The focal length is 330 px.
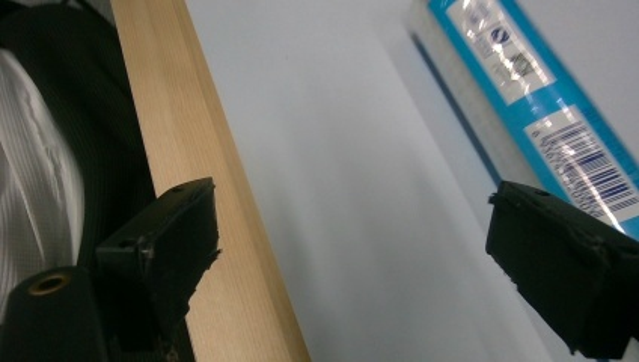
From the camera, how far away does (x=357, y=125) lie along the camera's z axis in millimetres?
221

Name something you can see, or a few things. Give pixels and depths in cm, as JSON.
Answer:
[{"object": "roll", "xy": [543, 113], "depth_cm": 17.1}]

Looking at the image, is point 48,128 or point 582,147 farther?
point 48,128

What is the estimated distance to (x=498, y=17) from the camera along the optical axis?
0.188 metres

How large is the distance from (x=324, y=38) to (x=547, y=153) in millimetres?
165

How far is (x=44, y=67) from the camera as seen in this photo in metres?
0.230

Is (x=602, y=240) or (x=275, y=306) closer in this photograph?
(x=602, y=240)

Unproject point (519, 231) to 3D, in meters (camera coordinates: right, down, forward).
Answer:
(0.053, 0.013, 0.085)

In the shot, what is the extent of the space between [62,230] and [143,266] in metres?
0.195

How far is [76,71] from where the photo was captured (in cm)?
23.4

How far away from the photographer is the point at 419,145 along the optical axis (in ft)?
0.721

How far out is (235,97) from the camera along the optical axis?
21.9cm

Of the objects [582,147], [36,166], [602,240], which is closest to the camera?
[602,240]

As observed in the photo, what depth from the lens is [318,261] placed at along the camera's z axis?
0.615ft

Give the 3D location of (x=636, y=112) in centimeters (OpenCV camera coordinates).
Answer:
(24.2, -5.3, 24.7)

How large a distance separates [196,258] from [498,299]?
0.180m

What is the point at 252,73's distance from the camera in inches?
8.95

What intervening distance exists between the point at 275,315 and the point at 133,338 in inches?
5.25
